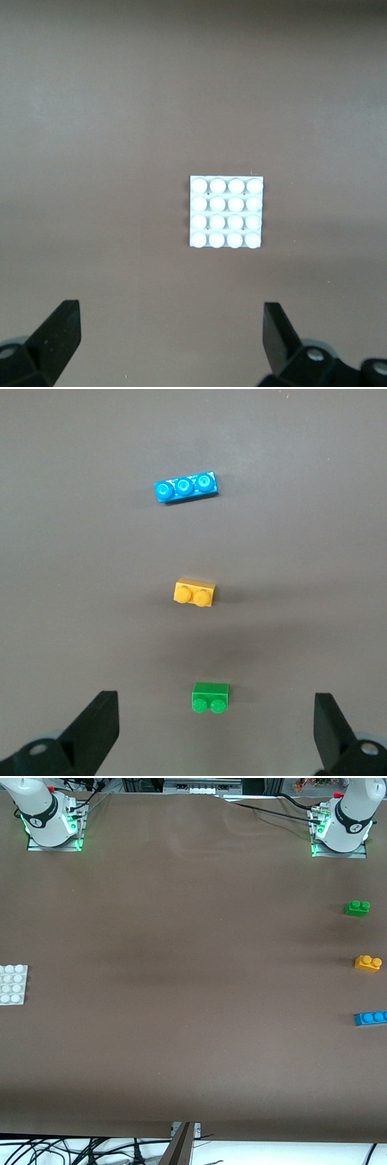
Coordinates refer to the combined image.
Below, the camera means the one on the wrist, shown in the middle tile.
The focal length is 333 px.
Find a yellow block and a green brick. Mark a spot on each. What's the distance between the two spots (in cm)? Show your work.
Yellow block: pixel (194, 591), depth ≈ 54.5 cm
Green brick: pixel (210, 697), depth ≈ 58.0 cm
Gap across the image ≈ 18.9 cm
Depth gap = 58.0 − 54.5 = 3.5 cm
Distance = √(gap across the image² + depth gap²) = √(18.9² + 3.5²) = 19.2 cm
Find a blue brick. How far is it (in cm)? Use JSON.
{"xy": [185, 487], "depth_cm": 50.8}
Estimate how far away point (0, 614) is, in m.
0.591
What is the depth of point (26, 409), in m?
0.528
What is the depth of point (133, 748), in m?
0.642
